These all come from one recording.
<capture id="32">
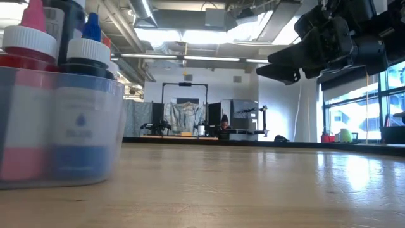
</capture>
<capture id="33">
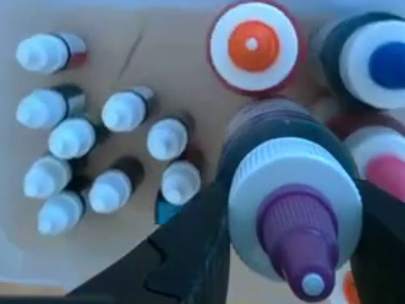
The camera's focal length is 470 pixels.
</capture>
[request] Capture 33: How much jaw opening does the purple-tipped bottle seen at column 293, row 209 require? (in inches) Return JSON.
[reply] {"value_in": 0.5}
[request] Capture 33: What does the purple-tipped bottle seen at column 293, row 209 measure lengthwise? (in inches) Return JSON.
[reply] {"value_in": 0.8}
